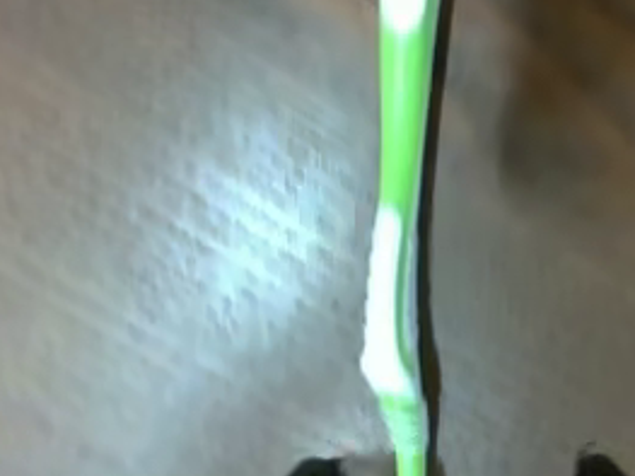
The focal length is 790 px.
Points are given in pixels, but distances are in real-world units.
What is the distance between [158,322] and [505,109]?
8.4 centimetres

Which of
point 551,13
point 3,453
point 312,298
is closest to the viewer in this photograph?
point 551,13

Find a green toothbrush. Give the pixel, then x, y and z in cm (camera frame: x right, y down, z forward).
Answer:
[414, 71], at (1.7, -2.9, 13.3)

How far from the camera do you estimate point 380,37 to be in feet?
0.442

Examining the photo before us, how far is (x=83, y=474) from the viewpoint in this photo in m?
0.190

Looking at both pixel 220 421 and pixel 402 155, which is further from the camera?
pixel 220 421

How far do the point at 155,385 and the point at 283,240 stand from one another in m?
0.046

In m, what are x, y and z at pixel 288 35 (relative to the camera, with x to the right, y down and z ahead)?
(-0.005, -0.036, 0.139)

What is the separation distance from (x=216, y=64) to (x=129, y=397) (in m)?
0.077

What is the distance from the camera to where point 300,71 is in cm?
14.2

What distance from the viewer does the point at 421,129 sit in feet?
0.455

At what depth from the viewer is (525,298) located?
14.9cm

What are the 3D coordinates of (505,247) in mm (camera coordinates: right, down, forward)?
(36, 2, 146)

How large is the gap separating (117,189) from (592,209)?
9.1 cm

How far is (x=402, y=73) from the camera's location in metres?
0.134

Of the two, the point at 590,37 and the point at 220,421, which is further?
the point at 220,421

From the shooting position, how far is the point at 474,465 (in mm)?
166

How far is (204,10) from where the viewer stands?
0.463ft
